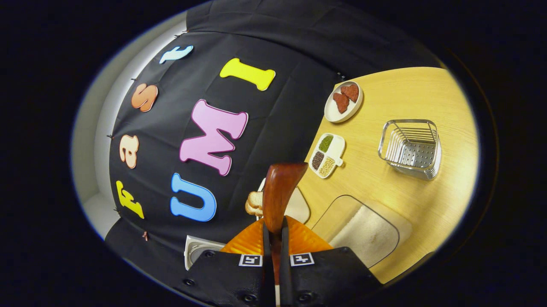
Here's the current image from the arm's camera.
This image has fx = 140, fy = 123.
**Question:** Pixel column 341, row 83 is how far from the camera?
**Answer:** The camera is 426mm from pixel column 341, row 83.

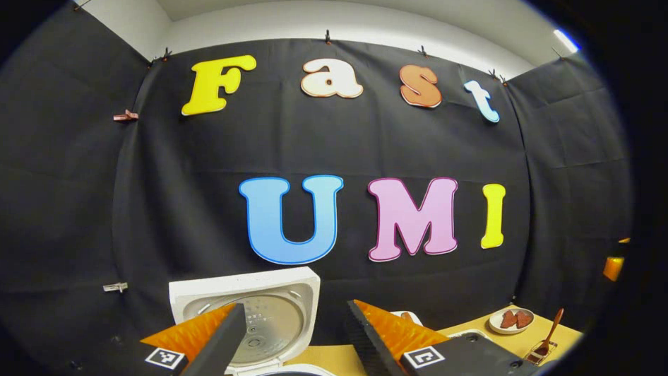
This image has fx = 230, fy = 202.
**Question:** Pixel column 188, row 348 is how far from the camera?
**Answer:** The camera is 62mm from pixel column 188, row 348.

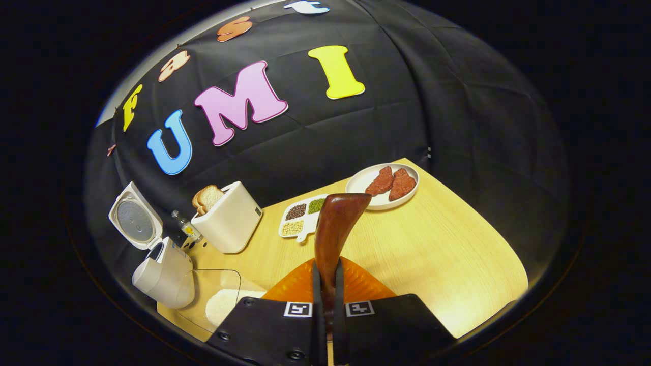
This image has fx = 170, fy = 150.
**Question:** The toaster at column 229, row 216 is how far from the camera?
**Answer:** The camera is 390mm from the toaster at column 229, row 216.

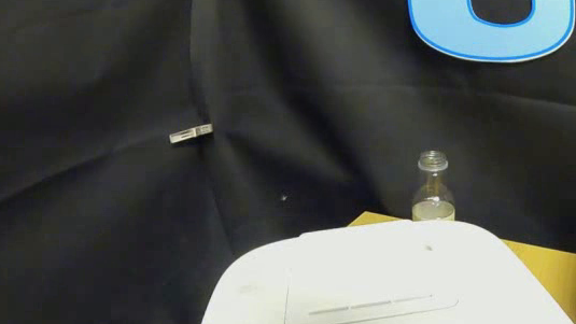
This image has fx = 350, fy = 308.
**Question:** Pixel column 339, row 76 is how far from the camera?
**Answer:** The camera is 653mm from pixel column 339, row 76.

